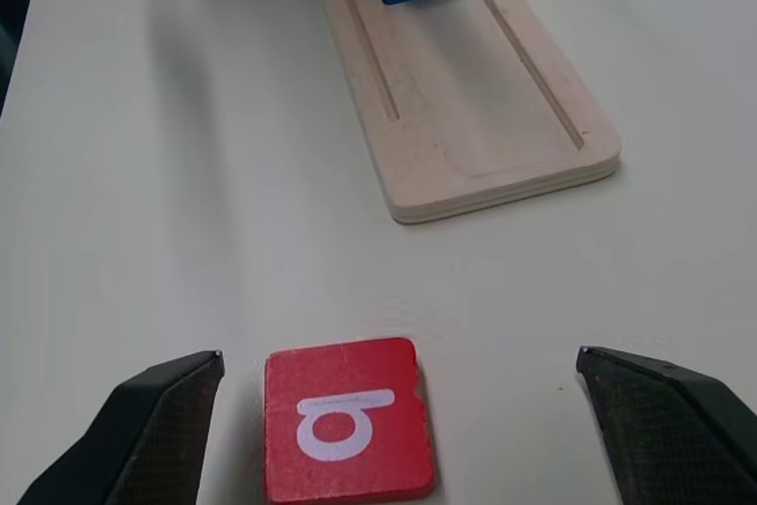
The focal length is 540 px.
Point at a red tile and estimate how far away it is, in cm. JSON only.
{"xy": [348, 442], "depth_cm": 9.8}
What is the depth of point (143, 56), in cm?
19.3
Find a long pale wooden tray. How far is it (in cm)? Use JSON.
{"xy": [481, 118], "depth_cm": 15.3}
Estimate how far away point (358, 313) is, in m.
0.127
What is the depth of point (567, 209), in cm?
13.8
